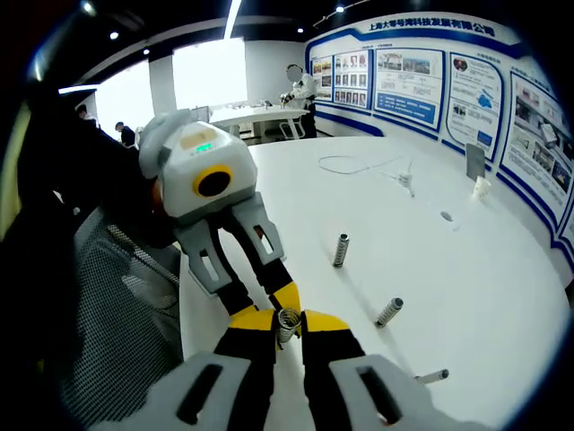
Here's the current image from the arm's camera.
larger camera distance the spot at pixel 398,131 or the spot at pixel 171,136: spot at pixel 398,131
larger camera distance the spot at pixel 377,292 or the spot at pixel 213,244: spot at pixel 377,292
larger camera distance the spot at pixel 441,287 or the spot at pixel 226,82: spot at pixel 226,82
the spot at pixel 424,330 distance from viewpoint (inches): 6.9
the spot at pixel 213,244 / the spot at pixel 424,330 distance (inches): 10.9
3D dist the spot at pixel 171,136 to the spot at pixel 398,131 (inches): 108.6
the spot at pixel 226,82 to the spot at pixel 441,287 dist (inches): 189.5
